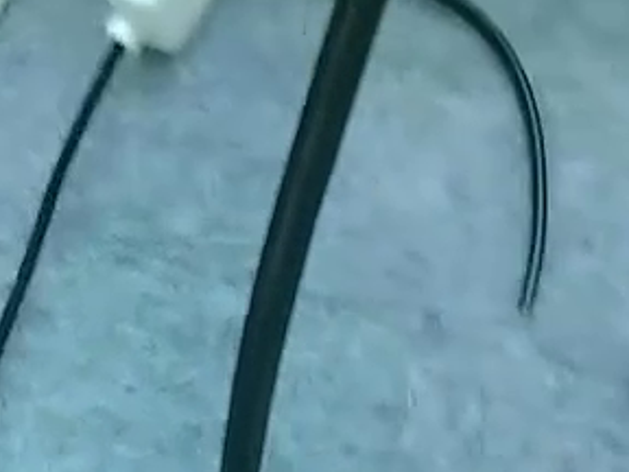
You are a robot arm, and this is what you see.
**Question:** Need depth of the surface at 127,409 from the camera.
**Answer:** The surface at 127,409 sits about 26.5 cm away.

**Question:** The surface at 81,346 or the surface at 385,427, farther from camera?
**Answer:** The surface at 81,346 is more distant.

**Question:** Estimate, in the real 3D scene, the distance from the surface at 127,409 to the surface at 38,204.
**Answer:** Roughly 7.4 cm.

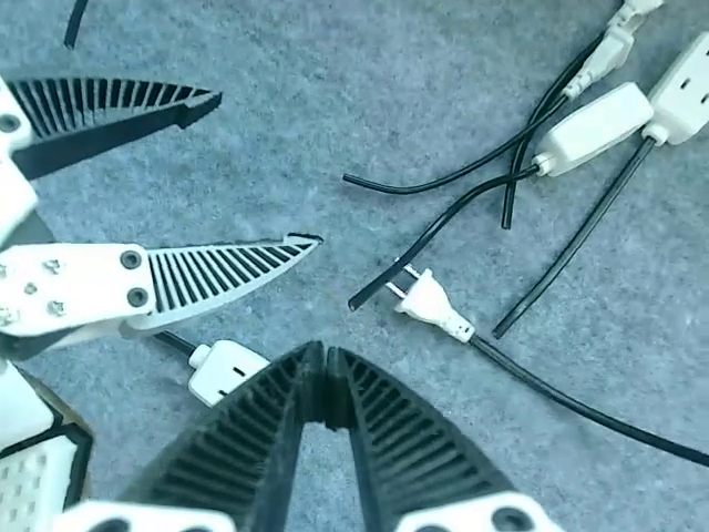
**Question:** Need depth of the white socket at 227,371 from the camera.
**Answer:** The white socket at 227,371 sits about 23.1 cm away.

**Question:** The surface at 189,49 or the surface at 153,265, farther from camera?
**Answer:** The surface at 189,49 is more distant.

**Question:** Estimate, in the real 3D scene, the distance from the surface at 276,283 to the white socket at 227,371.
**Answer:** Roughly 4.9 cm.

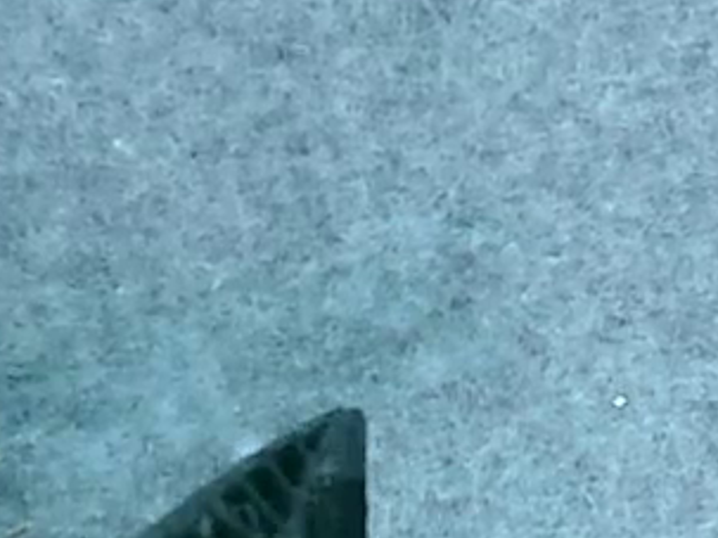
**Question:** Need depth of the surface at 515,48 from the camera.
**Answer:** The surface at 515,48 sits about 19.2 cm away.

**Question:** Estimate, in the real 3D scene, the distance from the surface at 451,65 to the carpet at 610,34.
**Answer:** Roughly 3.0 cm.

